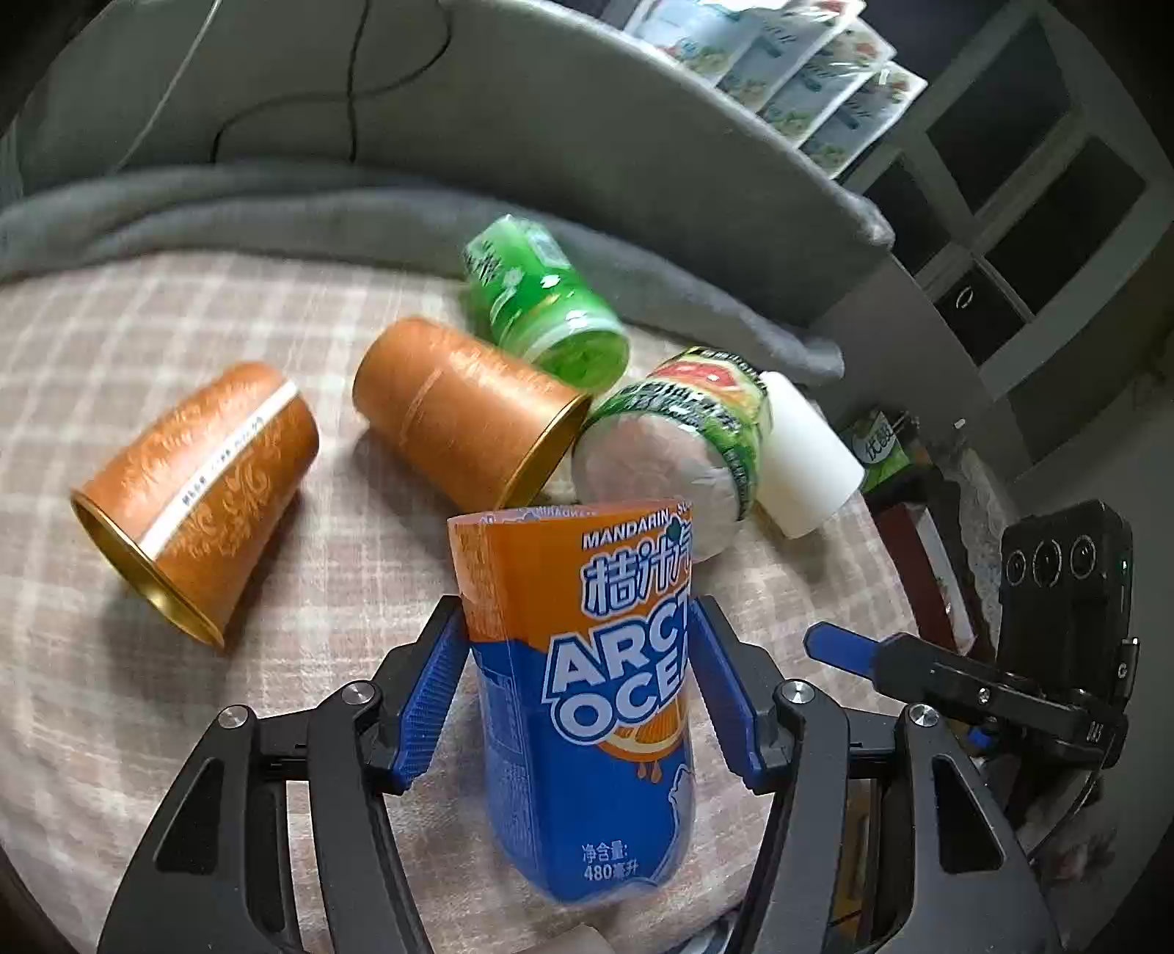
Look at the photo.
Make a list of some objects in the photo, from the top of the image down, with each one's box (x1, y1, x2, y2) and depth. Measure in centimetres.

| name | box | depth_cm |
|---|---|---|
| green plastic bottle | [464, 215, 630, 393] | 21.6 |
| orange paper cup | [352, 318, 590, 512] | 15.0 |
| round container with green label | [572, 347, 770, 562] | 16.8 |
| white cylinder | [757, 372, 864, 538] | 25.5 |

